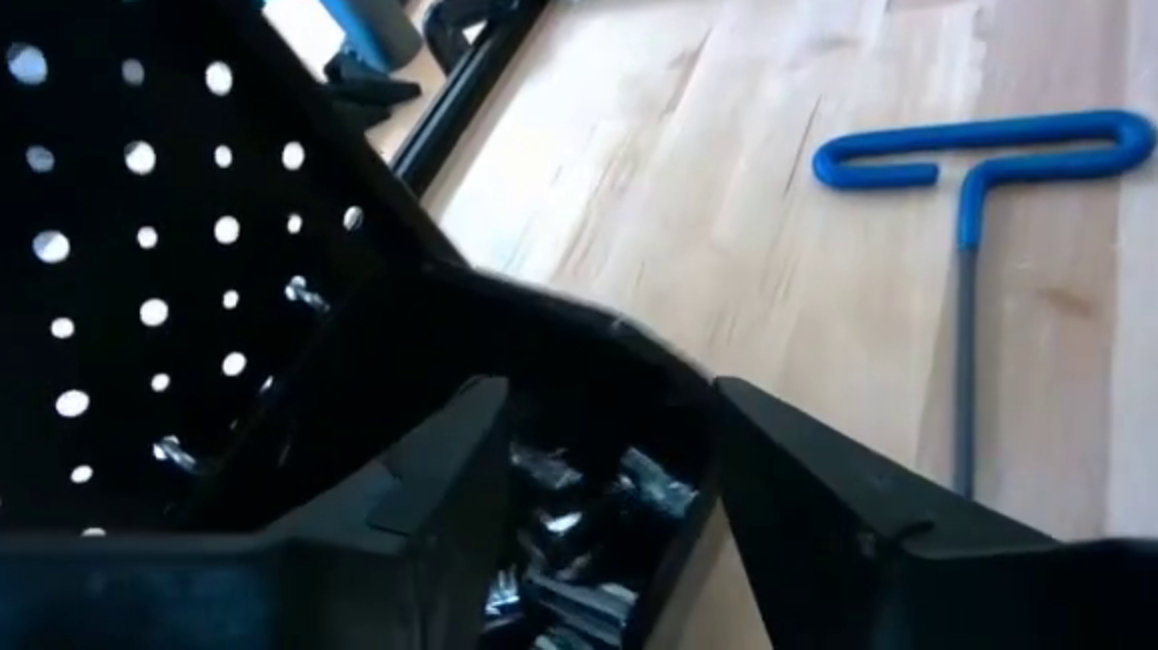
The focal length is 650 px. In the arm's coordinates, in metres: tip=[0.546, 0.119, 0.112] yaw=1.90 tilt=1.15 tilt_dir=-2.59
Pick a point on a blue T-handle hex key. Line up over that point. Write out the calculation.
Blue T-handle hex key: pixel (1051, 167)
Where the gripper would land: (768, 604)
Error right in the image ≈ 0.125 m
Error up in the image ≈ 0.120 m
Image right, in the arm's axes = (cos(yaw), sin(yaw)) = (cos(1.90), sin(1.90)) = (-0.323, 0.946)
Image up, in the arm's axes = (-sin(yaw), cos(yaw)) = (-0.946, -0.323)
Move = error right × image right + error up × image up = 0.125 × (-0.323, 0.946) + 0.120 × (-0.946, -0.323) = (-0.154, 0.079) m
Target = tip + move = (0.546, 0.119) + (-0.154, 0.079) = (0.392, 0.198) m
Distance to move = √((-0.154)² + 0.079²) = 0.173 m
Lined up already (within 0.02 m)? 0.173 ≥ 0.02, so no
